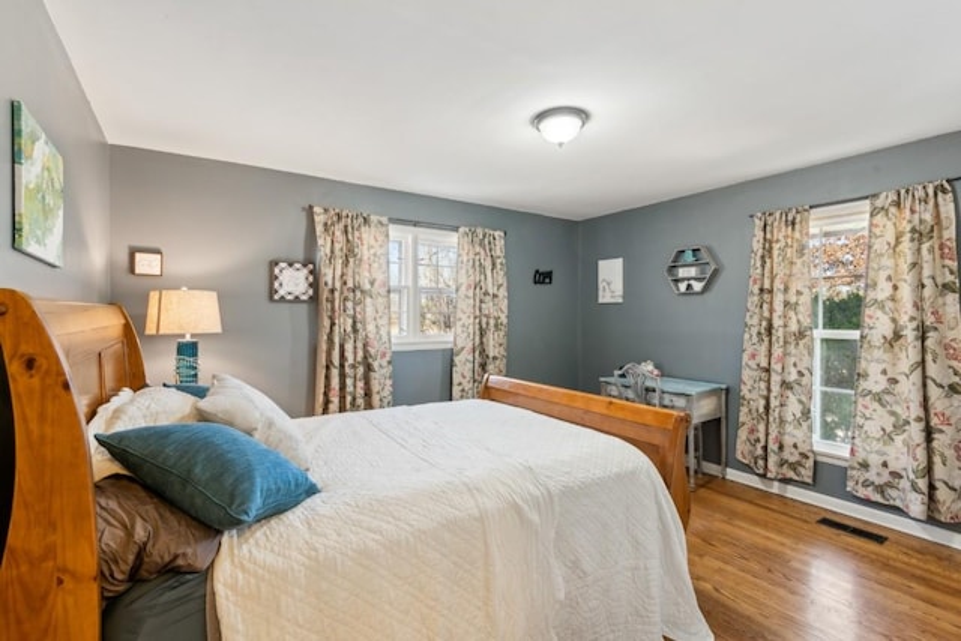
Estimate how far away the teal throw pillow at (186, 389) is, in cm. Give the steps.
Edge pixels: (163, 383), (204, 397)
True size ≈ 21.1 cm
Size in pixels = √((204 - 163)² + (397 - 383)²) = 43 px
Focal length ≈ 450 px
Distance from the camera = focal length × true size / size in pixels = 450 × 21.1 / 43 = 220.8 cm
